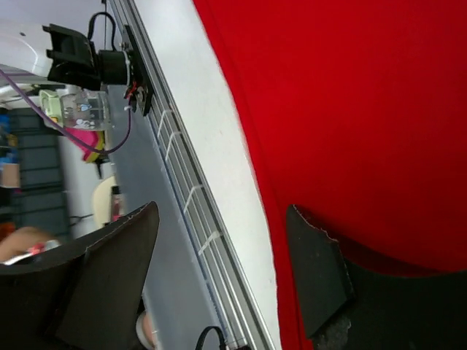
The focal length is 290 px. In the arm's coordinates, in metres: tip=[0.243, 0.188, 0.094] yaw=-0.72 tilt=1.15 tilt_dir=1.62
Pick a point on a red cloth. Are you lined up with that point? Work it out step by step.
Red cloth: at (349, 89)
Where the gripper would land if it went straight down: (293, 198)
Offset right in the image ≈ 0.032 m
Offset up in the image ≈ 0.062 m
Image right, in the arm's axes = (cos(yaw), sin(yaw)) = (cos(-0.72), sin(-0.72)) = (0.752, -0.659)
Image up, in the arm's axes = (-sin(yaw), cos(yaw)) = (0.659, 0.752)
Move = offset right × image right + offset up × image up = 0.032 × (0.752, -0.659) + 0.062 × (0.659, 0.752) = (0.065, 0.026) m
New position = tip + move = (0.243, 0.188) + (0.065, 0.026) = (0.308, 0.214) m
Length of the move = √(0.065² + 0.026²) = 0.070 m
Lined up (within 0.02 m)? 0.070 ≥ 0.02, so no
